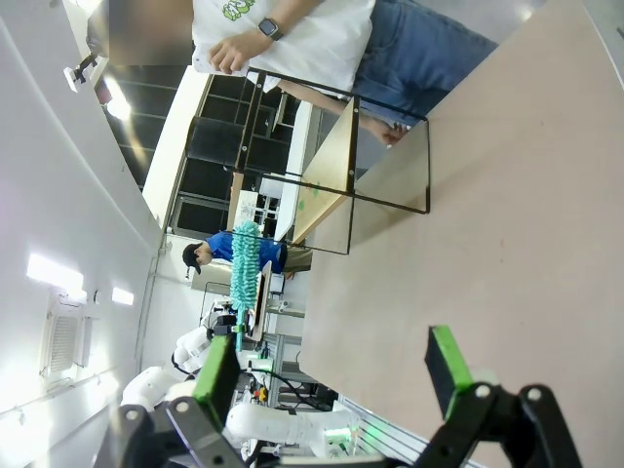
What's the depth to the shelf @ (336,166) (feet)? Answer in a sentence.
Answer: The depth is 2.1ft.
Estimate depth: the point at (124,227). [feet] Tell me briefly.
Answer: 12.6ft or so.
Tell me how far into the scene the point at (384,374) sits, measured from the camera. [feet] Tell me briefly.
Answer: Close to 2.1ft.
Say the depth of the point at (173,192). [feet] Answer in a sentence.
Answer: The point at (173,192) sits about 16.8ft away.
Compare the depth of the point at (38,312) and the point at (158,181); which is closer to the camera? Answer in a sentence.
Answer: Pretty sure it's the point at (38,312).
